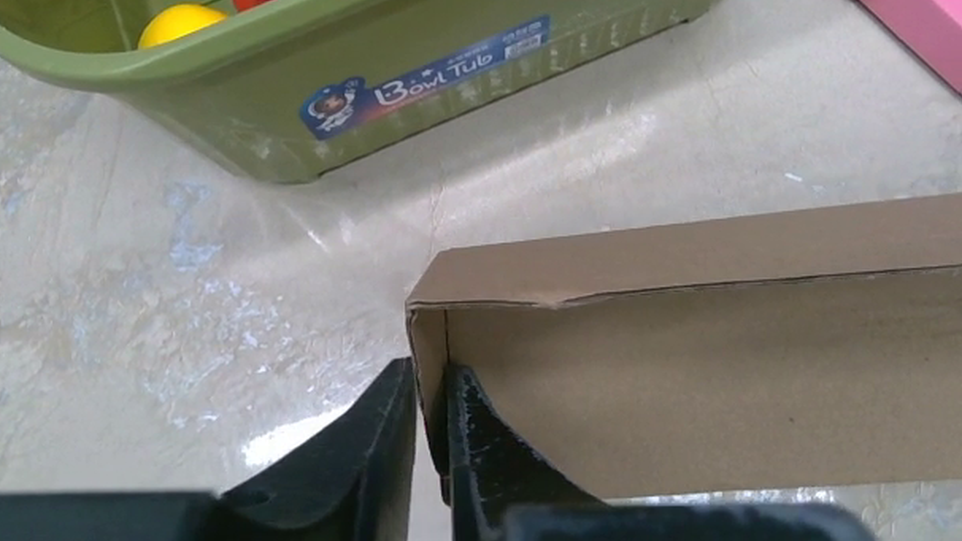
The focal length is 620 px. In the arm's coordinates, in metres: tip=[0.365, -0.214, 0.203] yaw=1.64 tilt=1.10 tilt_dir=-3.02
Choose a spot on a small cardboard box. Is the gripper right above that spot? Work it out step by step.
Small cardboard box: at (761, 351)
Where the gripper would land: (431, 375)
Error right in the picture ~ 0.079 m
Error up in the picture ~ 0.006 m
Picture right, in the arm's axes = (cos(yaw), sin(yaw)) = (cos(1.64), sin(1.64)) = (-0.069, 0.998)
Picture up, in the arm's axes = (-sin(yaw), cos(yaw)) = (-0.998, -0.069)
Move = error right * picture right + error up * picture up = 0.079 * (-0.069, 0.998) + 0.006 * (-0.998, -0.069) = (-0.011, 0.078) m
Goal = tip + move = (0.365, -0.214) + (-0.011, 0.078) = (0.354, -0.136) m
Length of the move = sqrt((-0.011)**2 + 0.078**2) = 0.079 m
Lined up (within 0.02 m)? 0.079 >= 0.02, so no
